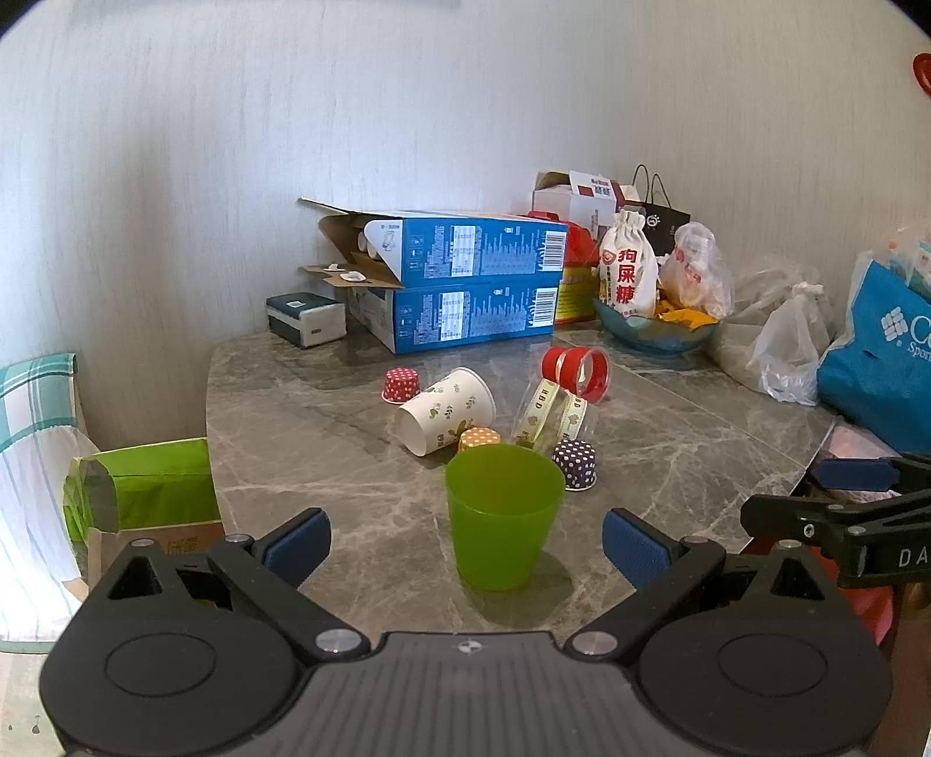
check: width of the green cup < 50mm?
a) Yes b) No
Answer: b) No
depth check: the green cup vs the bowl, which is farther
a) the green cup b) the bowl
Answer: b) the bowl
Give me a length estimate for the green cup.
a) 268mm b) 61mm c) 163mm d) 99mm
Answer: d) 99mm
